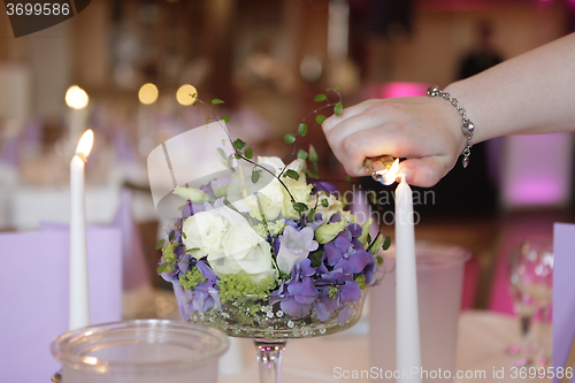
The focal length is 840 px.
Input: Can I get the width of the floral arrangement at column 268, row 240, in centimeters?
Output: 19.1 centimeters
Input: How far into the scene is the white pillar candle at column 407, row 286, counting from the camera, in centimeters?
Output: 65.2 centimeters
